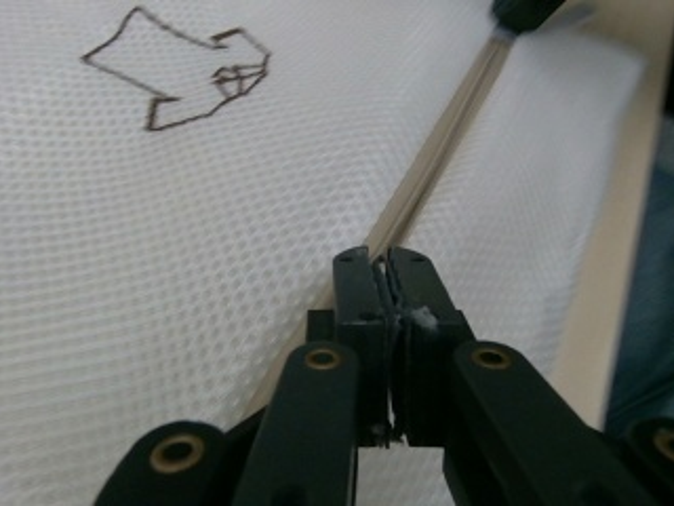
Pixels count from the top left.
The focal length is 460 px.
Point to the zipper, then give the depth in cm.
437,159, 19.1 cm
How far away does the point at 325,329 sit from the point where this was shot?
8.7 cm
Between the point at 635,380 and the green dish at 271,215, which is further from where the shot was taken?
I can't answer that: there isn't a green dish in the photo.
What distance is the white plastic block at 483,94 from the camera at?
No white plastic block in view, so I can't say.
